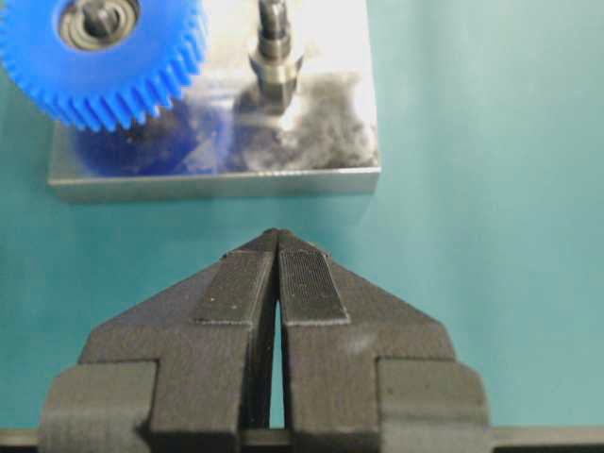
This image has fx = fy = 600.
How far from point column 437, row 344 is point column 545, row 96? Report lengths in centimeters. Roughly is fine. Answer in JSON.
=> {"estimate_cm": 26}
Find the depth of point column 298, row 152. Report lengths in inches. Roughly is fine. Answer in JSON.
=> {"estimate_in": 11}
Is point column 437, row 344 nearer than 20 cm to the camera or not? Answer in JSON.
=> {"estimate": true}
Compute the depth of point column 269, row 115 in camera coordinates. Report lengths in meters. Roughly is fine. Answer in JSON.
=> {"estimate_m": 0.28}
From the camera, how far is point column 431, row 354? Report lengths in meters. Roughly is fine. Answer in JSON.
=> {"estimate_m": 0.08}
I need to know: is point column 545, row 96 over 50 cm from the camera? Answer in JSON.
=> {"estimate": false}
